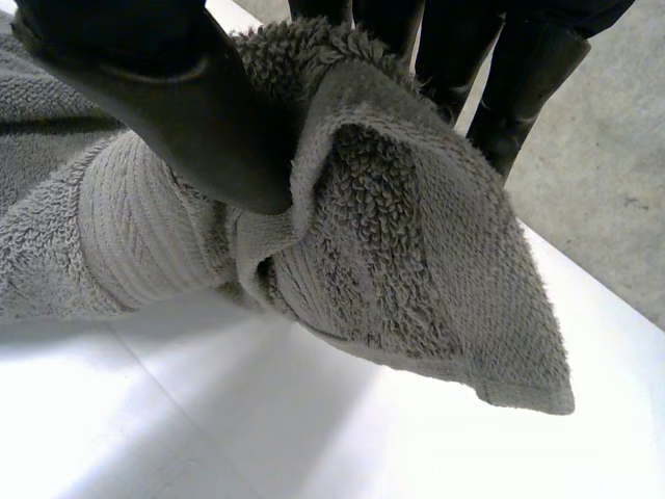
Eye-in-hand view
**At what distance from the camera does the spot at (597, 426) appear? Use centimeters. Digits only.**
33

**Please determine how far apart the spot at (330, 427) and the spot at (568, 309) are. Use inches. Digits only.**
15

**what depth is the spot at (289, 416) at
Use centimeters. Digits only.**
22

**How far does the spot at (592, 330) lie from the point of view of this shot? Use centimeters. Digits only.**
46

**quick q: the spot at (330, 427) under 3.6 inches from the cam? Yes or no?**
no

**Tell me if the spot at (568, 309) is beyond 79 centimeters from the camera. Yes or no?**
no

